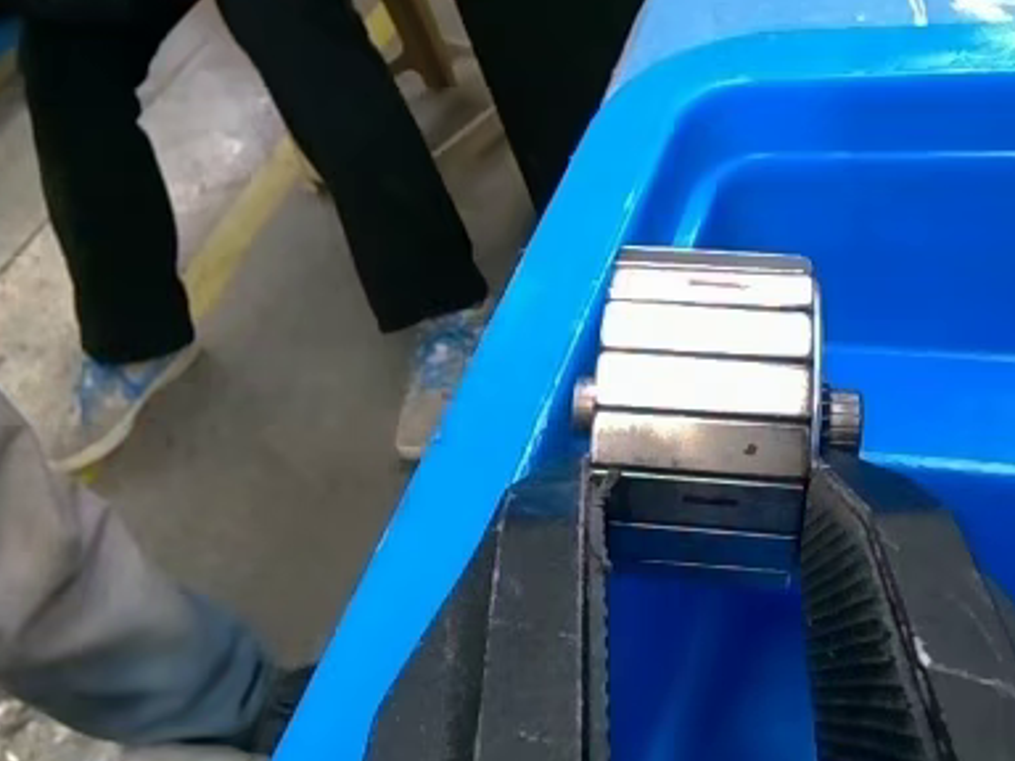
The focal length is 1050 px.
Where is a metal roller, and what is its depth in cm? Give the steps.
Location: (704, 384)
Opposite edges: (709, 563), (726, 252)
Apparent size = √((726 − 709)² + (563 − 252)²) = 311 px
Physical size ≈ 3.2 cm
Depth = focal length × physical size ÷ apparent size = 1050 × 3.2 ÷ 311 = 10.8 cm
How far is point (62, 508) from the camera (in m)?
0.67
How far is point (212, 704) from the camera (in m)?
0.85
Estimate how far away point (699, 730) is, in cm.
13.8
